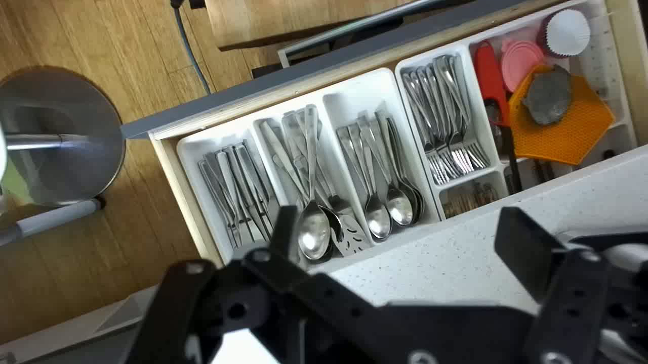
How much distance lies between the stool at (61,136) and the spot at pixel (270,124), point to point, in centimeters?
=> ~95.9 centimeters
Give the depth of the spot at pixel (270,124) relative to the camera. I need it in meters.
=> ~0.608 meters
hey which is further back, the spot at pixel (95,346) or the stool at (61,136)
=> The stool at (61,136)
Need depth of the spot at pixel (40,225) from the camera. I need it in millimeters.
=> ~1188 millimeters
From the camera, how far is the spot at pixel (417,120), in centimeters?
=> ~63.0 centimeters
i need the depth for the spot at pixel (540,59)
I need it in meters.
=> ~0.635 meters
